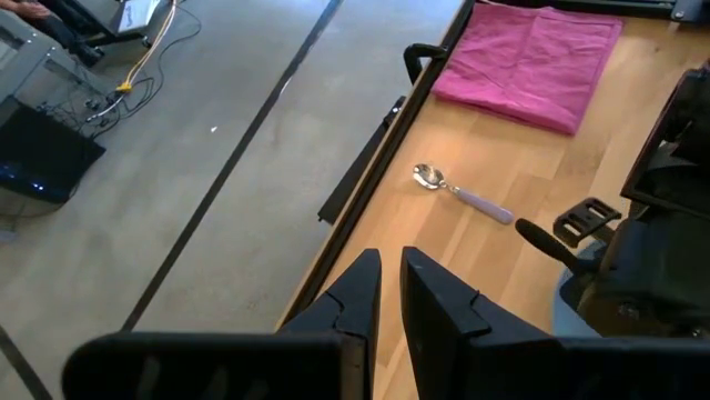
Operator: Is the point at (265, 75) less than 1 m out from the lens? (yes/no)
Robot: No
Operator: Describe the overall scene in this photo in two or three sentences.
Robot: A black two-fingered gripper reaches over a wooden tabletop that holds a spoon, a pink cloth and some dark equipment at the right. Beyond the table's dark edge is a grey floor with dark lines across it. Cables and black equipment sit on the floor at the upper left, near part of a person.
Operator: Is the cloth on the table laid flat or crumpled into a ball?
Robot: The cloth is laid flat.
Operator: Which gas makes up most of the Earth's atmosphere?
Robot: Nitrogen makes up most of the Earth's atmosphere.
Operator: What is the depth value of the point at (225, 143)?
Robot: About 1.94 m
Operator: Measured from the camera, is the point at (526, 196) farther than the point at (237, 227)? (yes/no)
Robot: No
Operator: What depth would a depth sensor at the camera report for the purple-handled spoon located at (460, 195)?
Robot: About 0.55 m
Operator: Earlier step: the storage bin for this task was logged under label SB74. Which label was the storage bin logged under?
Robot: The storage bin was logged under label SB74.
